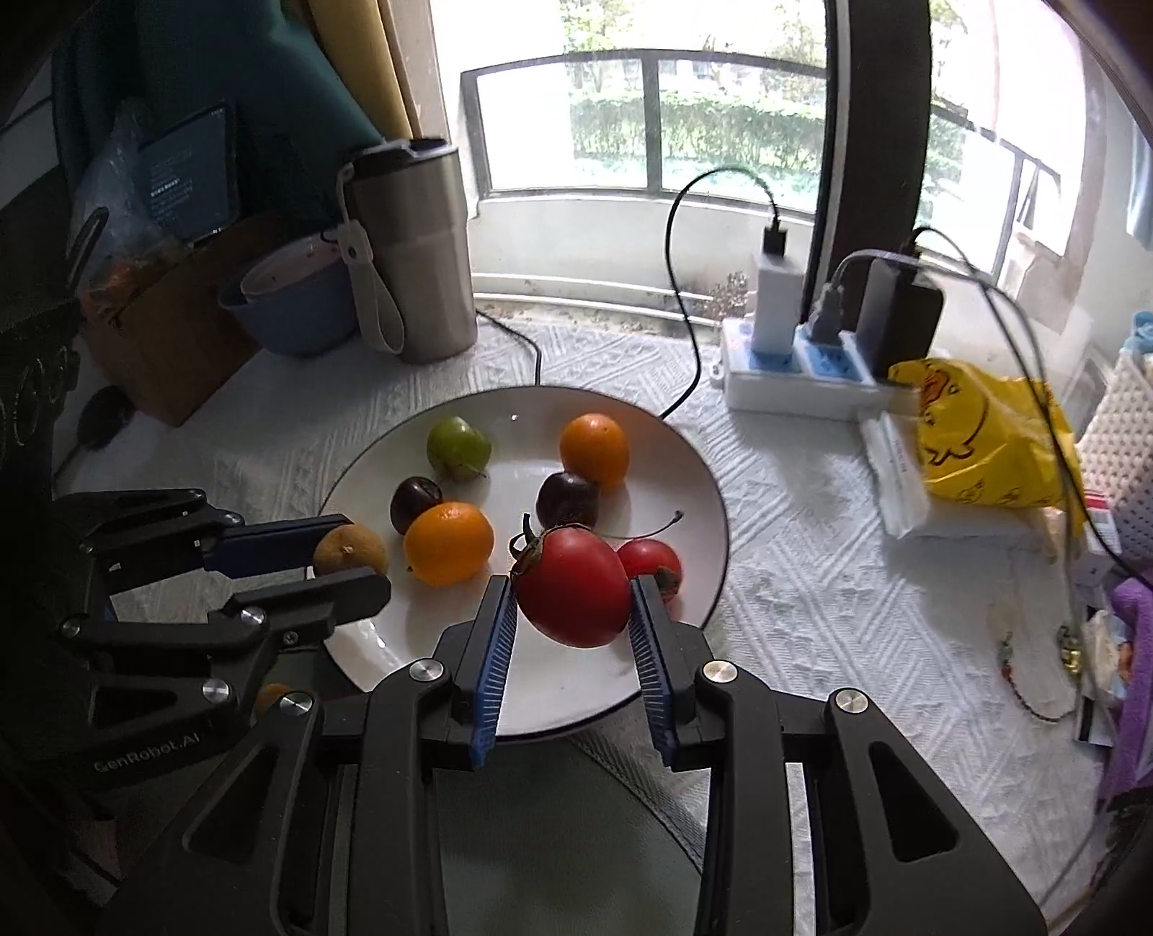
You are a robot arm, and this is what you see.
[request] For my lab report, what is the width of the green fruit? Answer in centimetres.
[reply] 3.3 cm
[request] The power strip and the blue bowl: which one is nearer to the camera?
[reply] the power strip
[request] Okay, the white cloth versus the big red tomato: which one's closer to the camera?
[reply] the big red tomato
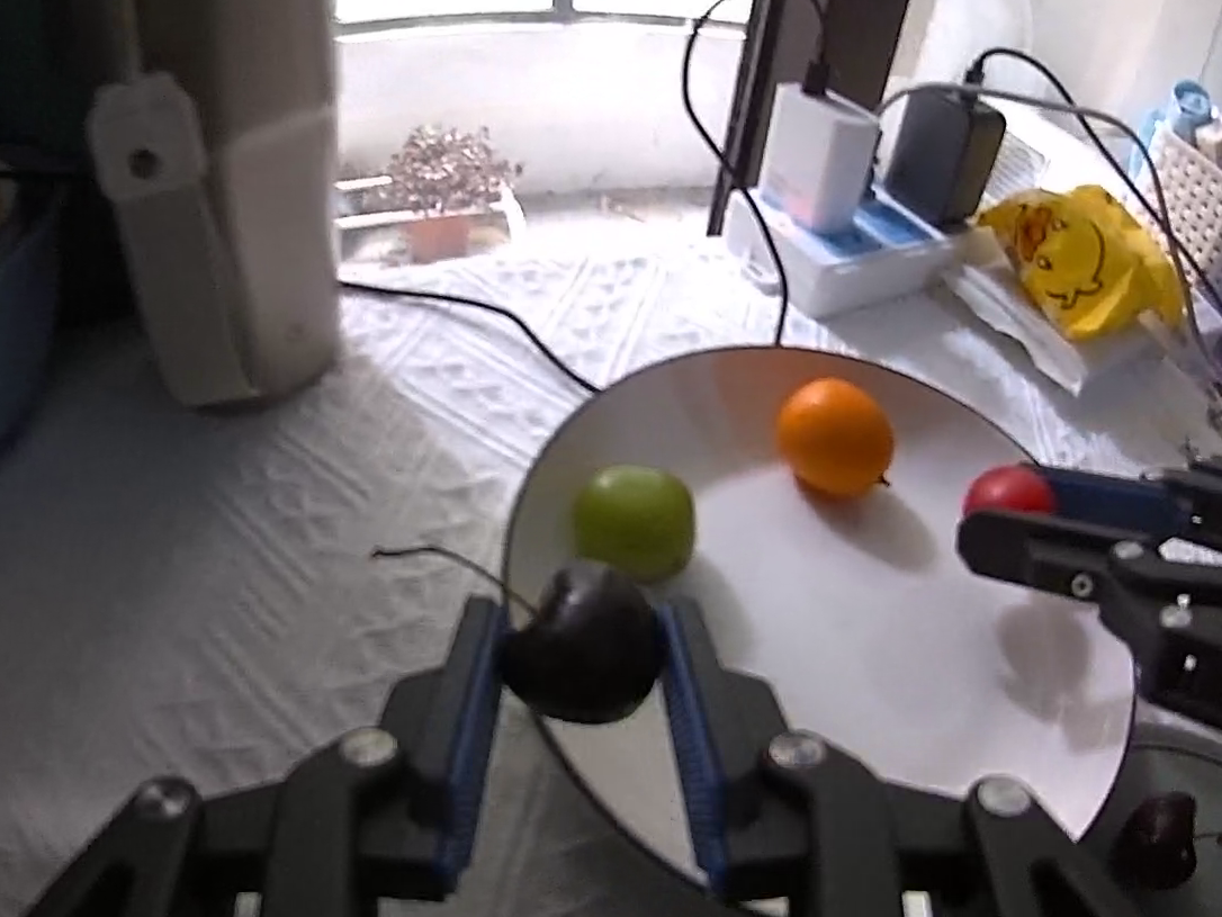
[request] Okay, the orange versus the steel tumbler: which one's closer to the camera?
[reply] the steel tumbler
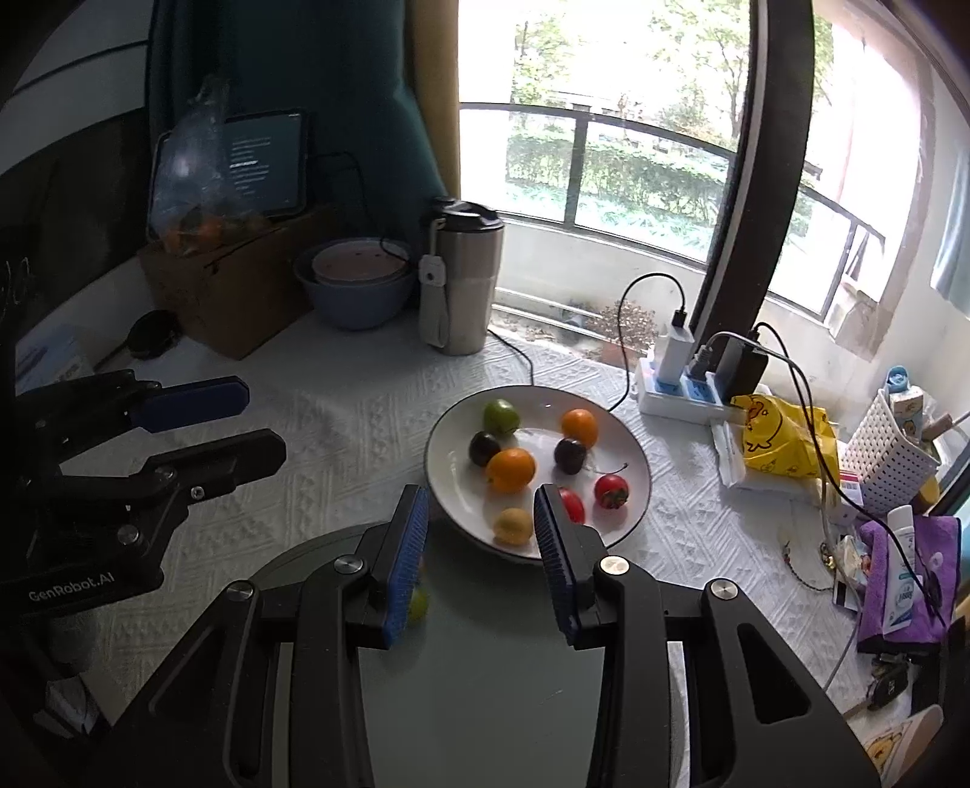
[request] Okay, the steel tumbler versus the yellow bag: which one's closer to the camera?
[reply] the yellow bag
